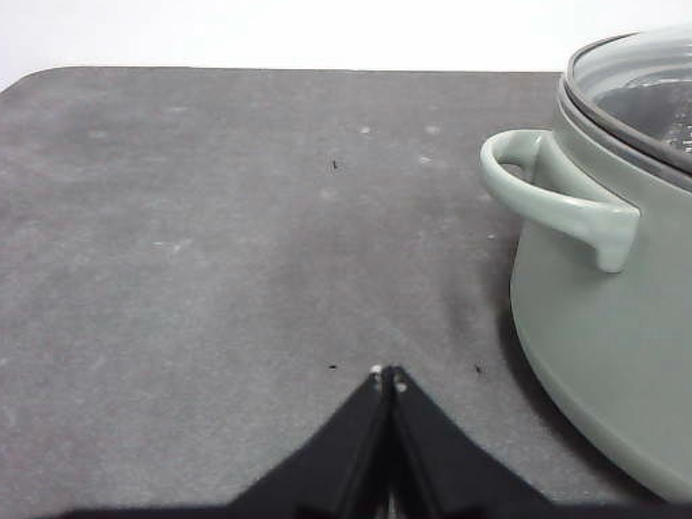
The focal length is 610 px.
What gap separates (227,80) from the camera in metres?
0.703

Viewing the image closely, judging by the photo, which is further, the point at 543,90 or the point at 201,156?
the point at 543,90

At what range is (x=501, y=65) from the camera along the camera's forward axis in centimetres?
73.4

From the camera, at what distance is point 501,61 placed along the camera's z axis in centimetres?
73.2

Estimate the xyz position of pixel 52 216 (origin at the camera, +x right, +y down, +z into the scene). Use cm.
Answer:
(-20.0, -3.0, 43.9)

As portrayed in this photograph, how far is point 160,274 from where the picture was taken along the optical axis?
1.233 feet

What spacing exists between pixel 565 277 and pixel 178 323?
0.668 feet

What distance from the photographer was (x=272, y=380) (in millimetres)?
297

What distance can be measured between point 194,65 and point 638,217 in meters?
0.652

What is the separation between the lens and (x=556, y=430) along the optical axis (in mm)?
266

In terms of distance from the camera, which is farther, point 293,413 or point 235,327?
point 235,327

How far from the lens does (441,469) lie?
0.087 meters

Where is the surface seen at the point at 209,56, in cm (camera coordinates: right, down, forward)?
(-15.9, -23.9, 74.0)

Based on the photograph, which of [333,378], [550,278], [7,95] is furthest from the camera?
[7,95]

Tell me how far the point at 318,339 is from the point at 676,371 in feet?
0.578

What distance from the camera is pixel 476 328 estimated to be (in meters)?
0.326

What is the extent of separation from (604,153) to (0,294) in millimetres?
324
